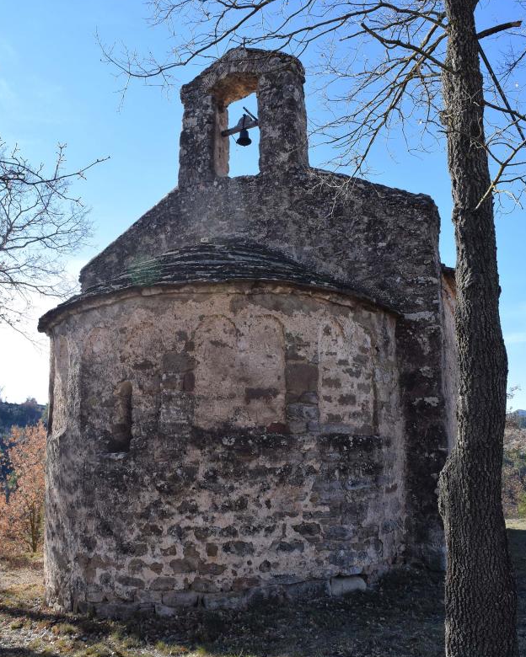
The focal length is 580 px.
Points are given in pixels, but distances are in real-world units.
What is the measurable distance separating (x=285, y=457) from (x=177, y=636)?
73.0 inches

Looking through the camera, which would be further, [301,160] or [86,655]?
[301,160]

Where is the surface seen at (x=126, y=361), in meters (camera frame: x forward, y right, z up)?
(6.13, -1.44, -0.35)

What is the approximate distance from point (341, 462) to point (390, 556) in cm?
142

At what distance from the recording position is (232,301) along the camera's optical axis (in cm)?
600

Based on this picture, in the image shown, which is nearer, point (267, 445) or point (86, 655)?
point (86, 655)

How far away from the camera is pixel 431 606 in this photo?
5768mm

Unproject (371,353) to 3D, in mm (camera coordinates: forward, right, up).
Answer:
(6741, 1254, -288)

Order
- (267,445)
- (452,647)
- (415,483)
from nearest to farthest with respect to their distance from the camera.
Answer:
(452,647) → (267,445) → (415,483)

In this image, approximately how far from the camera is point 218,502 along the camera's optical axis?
563 centimetres

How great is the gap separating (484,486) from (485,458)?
18 centimetres

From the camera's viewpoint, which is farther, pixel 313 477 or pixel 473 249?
pixel 313 477

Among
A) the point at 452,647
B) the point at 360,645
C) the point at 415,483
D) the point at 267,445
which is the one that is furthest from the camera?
the point at 415,483

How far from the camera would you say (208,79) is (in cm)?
876

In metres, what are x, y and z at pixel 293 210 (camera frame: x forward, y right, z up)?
(7.95, 0.42, 1.61)

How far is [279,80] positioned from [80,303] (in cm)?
445

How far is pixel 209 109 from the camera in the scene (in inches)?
344

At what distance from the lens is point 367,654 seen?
4.58 meters

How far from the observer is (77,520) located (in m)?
6.03

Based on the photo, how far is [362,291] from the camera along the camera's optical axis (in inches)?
266

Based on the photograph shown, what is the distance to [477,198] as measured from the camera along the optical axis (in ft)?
13.2

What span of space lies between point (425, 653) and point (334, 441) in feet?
6.88

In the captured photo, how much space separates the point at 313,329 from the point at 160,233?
3521mm
